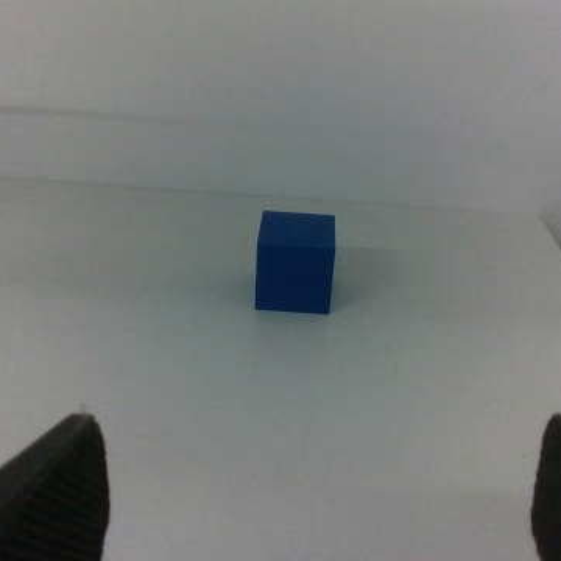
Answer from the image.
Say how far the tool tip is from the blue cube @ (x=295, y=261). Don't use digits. Thirteen inches
